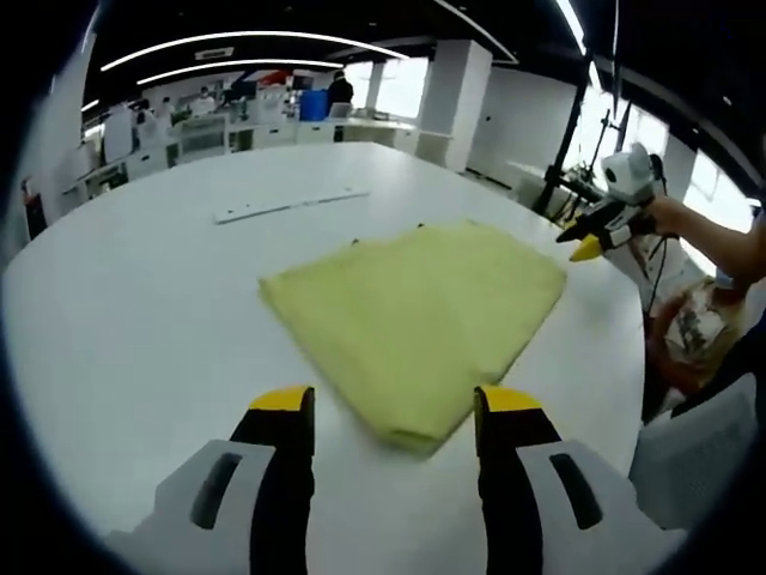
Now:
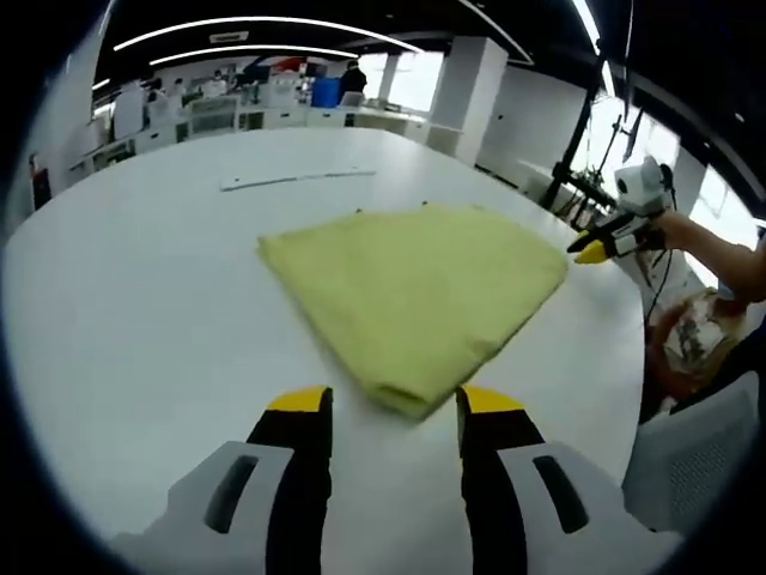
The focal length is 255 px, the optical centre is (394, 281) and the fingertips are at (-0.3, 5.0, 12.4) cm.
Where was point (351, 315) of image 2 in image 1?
[356, 355]
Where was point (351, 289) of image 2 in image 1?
[354, 329]
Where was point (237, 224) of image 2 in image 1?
[234, 262]
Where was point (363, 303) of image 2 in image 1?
[367, 344]
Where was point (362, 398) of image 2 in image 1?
[371, 438]
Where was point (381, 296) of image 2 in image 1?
[384, 334]
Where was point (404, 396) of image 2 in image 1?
[413, 436]
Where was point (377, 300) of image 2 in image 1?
[381, 338]
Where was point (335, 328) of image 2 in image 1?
[342, 371]
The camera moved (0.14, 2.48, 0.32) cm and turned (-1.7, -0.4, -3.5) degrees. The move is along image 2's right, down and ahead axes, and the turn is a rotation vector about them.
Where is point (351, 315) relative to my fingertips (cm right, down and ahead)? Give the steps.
Same point in image 1: (356, 355)
Lens distortion: too large to triangulate
Depth ≈ 17.5 cm
Right of the camera = (x - centre x) · depth / focal length = (351 - 394) · 17.5 / 255 = -3.0 cm
Down from the camera = (y - centre y) · depth / focal length = (315 - 281) · 17.5 / 255 = 2.3 cm
Offset = (right, down, depth) - fingertips = (-3.0, 2.3, 17.5) - (-0.3, 5.0, 12.4) = (-2.7, -2.7, 5.1) cm
If I closed now, would that point be between the fingertips? no
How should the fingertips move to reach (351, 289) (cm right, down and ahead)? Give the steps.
Same point in image 1: (354, 329)
Lens distortion: small
Corrected for the turn = (354, 329) rotated by (1.7, 0.4, 3.5) degrees = (353, 319)
Parallax in y = 319 - 289 = 30 px
Pixels from centre = 319 - 281 = 38 px
Depth = (focal length · move down - pixels from centre · move ahead) / parallax = (255 · 2.48 - 38 · 0.32) / 30 = (632.4 - 12.16) / 30 = 620.24 / 30 = 20.7 cm
Right of the camera = (x - centre x) · depth / focal length = (351 - 394) · 20.7 / 255 = -3.5 cm
Down from the camera = (y - centre y) · depth / focal length = (289 - 281) · 20.7 / 255 = 0.6 cm
Offset = (right, down, depth) - fingertips = (-3.5, 0.6, 20.7) - (-0.3, 5.0, 12.4) = (-3.2, -4.4, 8.3) cm
If I closed now, would that point be between the fingertips? no
